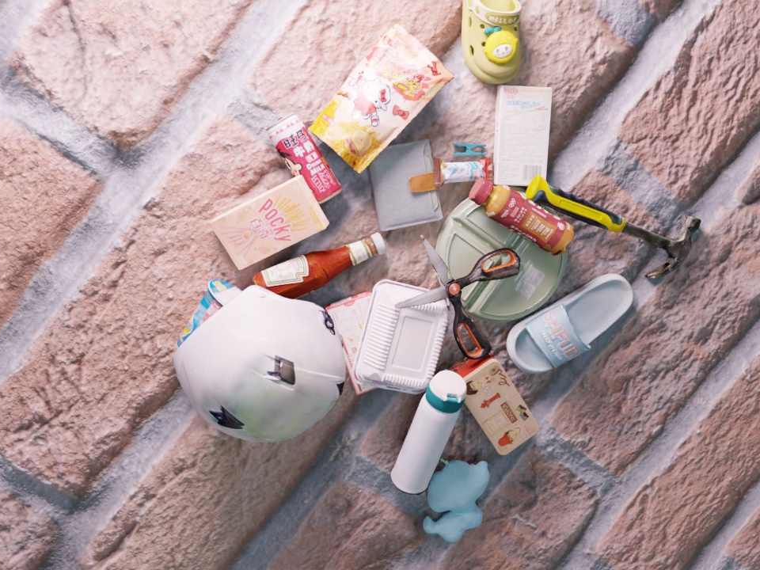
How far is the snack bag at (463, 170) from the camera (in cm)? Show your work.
Edge pixels: (433, 173), (492, 171)
True span parallel to the image plane: about 9.3 cm
Apparent span = sqrt((492 - 433)^2 + (173 - 171)^2) = 59 px
Focal length: about 730 px
Distance from the camera = focal length * true span / apparent span = 730 * 9.3 / 59 = 115.1 cm
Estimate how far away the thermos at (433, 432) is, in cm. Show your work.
Edge pixels: (455, 371), (403, 492)
True span parallel to the image plane: about 21.2 cm
Apparent span = sqrt((455 - 403)^2 + (492 - 371)^2) = 132 px
Distance from the camera = focal length * true span / apparent span = 730 * 21.2 / 132 = 117.2 cm
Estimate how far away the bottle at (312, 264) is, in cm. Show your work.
Edge pixels: (254, 284), (381, 234)
True span parallel to the image plane: about 20.9 cm
Apparent span = sqrt((381 - 254)^2 + (284 - 234)^2) = 136 px
Distance from the camera = focal length * true span / apparent span = 730 * 20.9 / 136 = 112.2 cm
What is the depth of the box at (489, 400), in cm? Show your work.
Edge pixels: (465, 360), (520, 445)
True span parallel to the image plane: about 17.1 cm
Apparent span = sqrt((520 - 465)^2 + (445 - 360)^2) = 101 px
Distance from the camera = focal length * true span / apparent span = 730 * 17.1 / 101 = 123.6 cm
